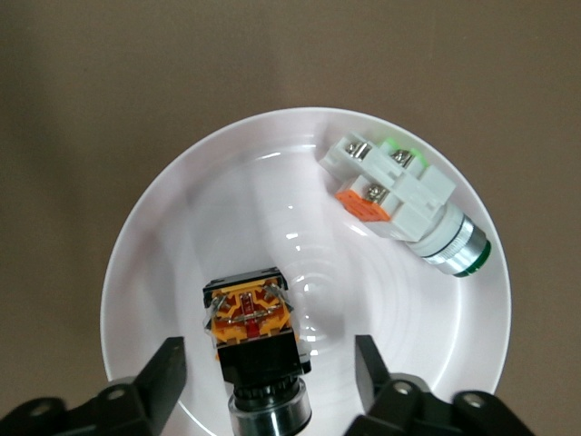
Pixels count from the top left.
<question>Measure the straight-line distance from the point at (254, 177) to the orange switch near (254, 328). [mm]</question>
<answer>67 mm</answer>
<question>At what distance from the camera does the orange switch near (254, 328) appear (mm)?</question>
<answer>143 mm</answer>
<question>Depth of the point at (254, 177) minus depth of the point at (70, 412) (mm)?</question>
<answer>56 mm</answer>
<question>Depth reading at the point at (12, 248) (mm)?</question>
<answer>154 mm</answer>
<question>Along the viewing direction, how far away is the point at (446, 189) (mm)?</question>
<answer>143 mm</answer>
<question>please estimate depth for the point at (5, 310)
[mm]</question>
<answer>154 mm</answer>
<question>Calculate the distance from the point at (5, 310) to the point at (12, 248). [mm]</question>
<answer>27 mm</answer>
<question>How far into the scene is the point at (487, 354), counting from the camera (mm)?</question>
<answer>169 mm</answer>
